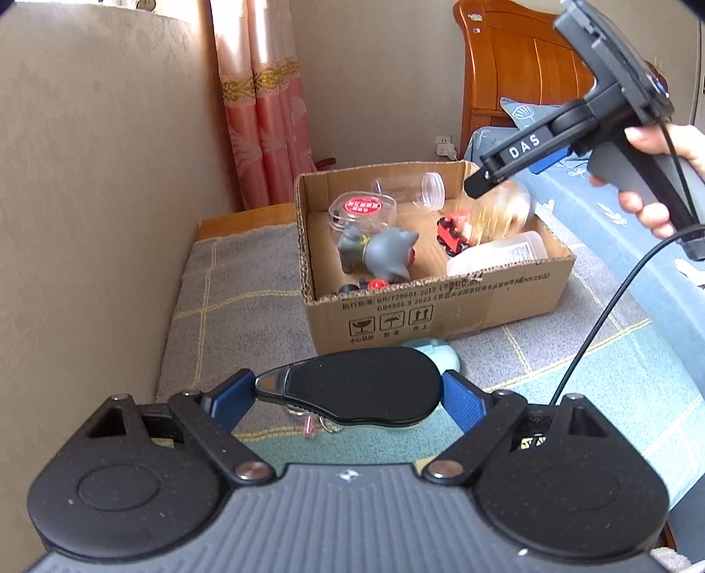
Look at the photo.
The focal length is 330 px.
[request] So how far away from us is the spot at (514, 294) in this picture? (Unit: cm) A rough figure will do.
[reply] 27 centimetres
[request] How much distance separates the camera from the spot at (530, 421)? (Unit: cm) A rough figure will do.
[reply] 8 centimetres
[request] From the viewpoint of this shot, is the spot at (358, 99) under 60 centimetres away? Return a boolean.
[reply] false
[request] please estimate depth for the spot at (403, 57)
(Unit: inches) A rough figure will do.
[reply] 44 inches
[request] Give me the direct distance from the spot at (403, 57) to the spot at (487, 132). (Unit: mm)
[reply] 475 millimetres
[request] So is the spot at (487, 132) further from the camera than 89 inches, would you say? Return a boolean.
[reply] false
